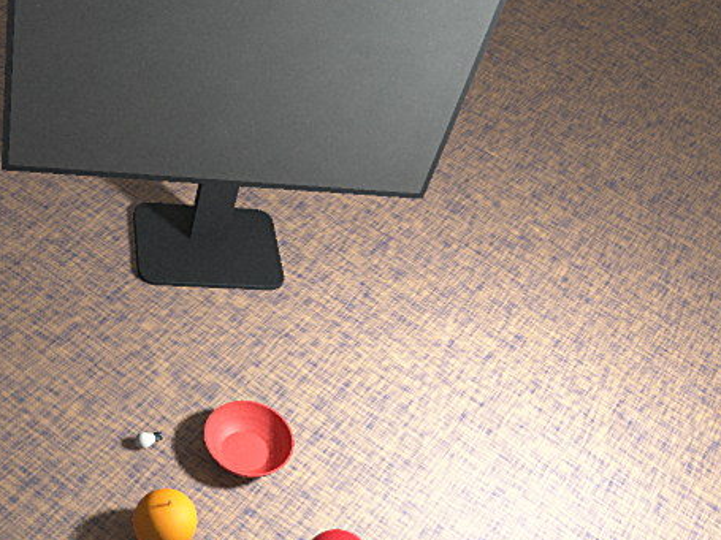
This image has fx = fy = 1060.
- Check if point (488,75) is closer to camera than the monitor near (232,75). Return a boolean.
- False
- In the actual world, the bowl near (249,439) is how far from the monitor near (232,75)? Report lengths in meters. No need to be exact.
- 0.5 m
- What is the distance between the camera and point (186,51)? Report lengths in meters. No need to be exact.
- 1.3 m
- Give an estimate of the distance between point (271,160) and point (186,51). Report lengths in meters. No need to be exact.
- 0.2 m
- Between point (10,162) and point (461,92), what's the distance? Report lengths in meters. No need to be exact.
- 0.6 m
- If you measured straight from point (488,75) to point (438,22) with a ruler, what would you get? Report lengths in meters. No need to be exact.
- 0.8 m
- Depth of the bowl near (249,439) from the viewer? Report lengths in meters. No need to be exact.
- 1.4 m
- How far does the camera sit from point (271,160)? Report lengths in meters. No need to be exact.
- 1.5 m
